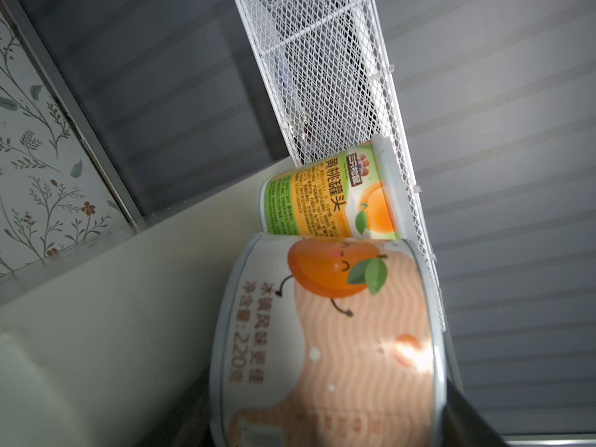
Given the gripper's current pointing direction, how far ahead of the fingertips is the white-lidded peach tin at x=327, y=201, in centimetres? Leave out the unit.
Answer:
7.3
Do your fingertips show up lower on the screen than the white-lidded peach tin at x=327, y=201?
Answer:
yes
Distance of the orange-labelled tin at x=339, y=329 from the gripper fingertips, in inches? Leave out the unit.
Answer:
1.3
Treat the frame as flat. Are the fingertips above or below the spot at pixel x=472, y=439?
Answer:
above
